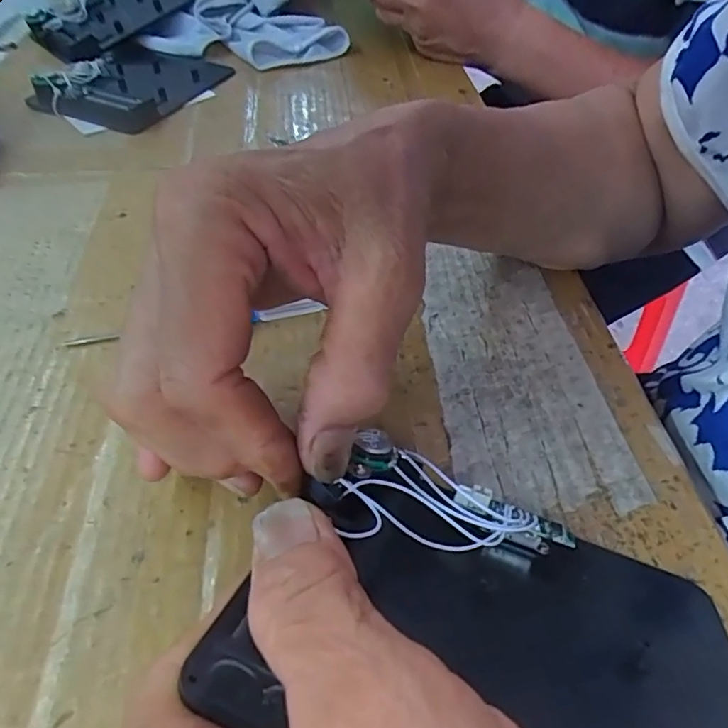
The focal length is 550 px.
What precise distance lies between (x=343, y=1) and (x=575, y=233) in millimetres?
531

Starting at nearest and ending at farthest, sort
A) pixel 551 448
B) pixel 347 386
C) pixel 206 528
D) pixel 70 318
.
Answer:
pixel 347 386 < pixel 206 528 < pixel 551 448 < pixel 70 318

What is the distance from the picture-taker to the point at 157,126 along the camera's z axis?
410 mm

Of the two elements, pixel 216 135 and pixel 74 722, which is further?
pixel 216 135

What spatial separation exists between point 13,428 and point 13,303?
8.6cm

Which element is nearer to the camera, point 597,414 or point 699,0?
point 597,414

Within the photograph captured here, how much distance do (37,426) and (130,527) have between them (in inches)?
2.71

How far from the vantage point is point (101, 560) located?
0.191m

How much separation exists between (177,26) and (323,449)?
1.787ft

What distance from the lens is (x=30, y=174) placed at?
14.75 inches

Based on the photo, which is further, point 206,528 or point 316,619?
point 206,528

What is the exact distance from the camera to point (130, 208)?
0.341 m

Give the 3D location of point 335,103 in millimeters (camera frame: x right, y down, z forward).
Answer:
(-23, -209, 444)

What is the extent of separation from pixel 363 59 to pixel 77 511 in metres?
0.464

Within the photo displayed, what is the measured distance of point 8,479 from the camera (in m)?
0.212

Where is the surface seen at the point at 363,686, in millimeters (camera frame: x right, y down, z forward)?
(0, 49, 83)

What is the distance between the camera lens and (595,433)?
229 millimetres

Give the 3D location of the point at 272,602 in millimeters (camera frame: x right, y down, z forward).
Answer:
(-17, 45, 104)

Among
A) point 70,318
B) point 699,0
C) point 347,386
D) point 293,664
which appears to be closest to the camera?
point 293,664

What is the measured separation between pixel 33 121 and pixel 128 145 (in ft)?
0.324

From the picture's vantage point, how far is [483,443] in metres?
0.226

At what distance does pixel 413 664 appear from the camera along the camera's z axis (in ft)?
0.281

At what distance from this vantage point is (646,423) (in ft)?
0.766
